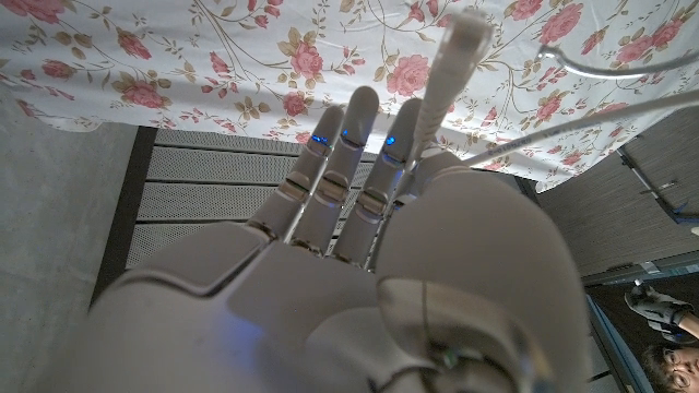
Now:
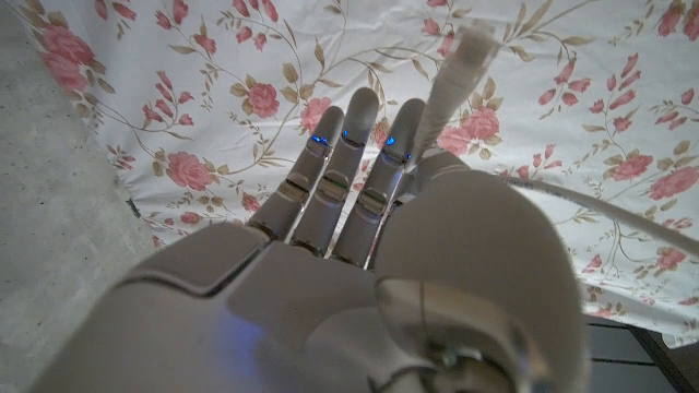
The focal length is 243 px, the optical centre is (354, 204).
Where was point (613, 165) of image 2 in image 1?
out of view
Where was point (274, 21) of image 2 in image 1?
out of view
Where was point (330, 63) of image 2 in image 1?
out of view
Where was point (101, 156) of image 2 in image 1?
out of view
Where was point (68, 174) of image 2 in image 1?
out of view
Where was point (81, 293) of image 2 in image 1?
out of view
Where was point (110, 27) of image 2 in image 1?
out of view
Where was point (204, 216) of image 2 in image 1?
[76, 66]
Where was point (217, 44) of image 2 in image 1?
out of view
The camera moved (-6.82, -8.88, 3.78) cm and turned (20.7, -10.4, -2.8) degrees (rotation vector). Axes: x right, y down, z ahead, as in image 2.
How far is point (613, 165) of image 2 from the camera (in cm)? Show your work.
Match in image 1: out of view, so can't triangulate
Depth ≈ 39.9 cm
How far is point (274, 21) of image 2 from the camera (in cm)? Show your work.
Match in image 1: out of view, so can't triangulate
Depth ≈ 30.6 cm
